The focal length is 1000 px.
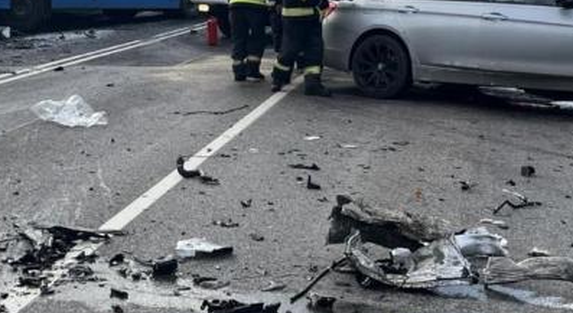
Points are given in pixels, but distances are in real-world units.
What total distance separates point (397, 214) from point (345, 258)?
515mm

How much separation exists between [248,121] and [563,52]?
3.19 meters

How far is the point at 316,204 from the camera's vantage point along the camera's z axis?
6.63 m

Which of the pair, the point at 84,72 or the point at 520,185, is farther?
the point at 84,72

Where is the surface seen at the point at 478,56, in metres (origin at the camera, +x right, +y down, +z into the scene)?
(1.99, -1.04, 10.43)

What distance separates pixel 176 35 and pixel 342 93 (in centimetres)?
856

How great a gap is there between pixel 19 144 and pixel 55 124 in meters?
0.97

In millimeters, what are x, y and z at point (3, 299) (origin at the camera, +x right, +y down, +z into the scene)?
(-1366, 690, 4787)

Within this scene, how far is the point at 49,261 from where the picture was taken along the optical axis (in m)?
5.34

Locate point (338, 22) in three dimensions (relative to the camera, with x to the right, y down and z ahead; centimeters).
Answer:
(59, -153, 1128)

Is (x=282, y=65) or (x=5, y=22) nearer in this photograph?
(x=282, y=65)

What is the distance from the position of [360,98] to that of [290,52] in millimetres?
957

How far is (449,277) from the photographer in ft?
16.8

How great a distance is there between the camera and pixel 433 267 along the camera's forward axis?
5.18 metres

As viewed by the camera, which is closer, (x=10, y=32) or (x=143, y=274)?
(x=143, y=274)

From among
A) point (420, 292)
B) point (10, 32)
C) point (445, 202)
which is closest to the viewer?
point (420, 292)

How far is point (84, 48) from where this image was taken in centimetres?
1706

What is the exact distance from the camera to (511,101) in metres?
11.6

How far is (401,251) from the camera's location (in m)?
5.44

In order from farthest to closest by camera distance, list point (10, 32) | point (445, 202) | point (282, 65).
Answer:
point (10, 32) → point (282, 65) → point (445, 202)

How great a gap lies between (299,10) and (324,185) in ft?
14.6

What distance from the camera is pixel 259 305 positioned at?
185 inches

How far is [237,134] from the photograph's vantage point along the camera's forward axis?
8.93 meters
